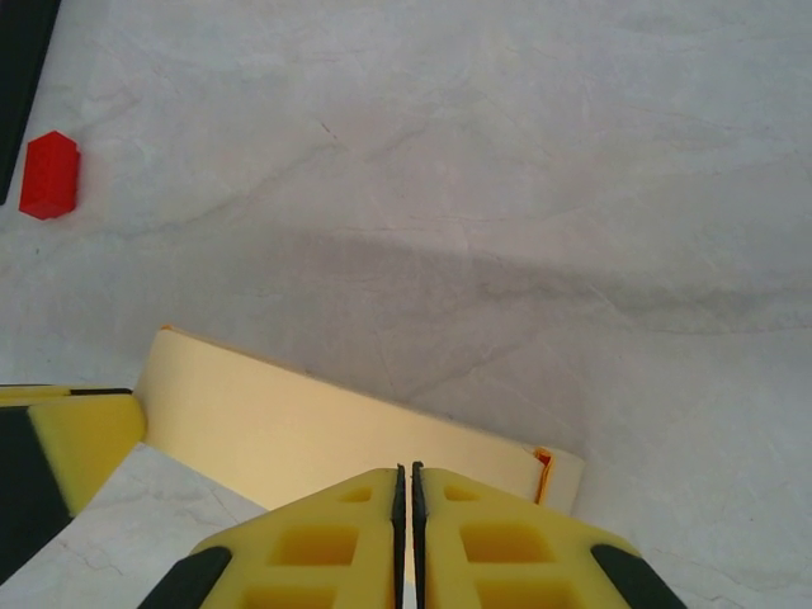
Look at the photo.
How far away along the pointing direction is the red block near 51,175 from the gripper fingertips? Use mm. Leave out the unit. 317
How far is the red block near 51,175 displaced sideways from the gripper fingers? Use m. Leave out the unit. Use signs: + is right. -0.272
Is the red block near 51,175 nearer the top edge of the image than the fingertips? yes
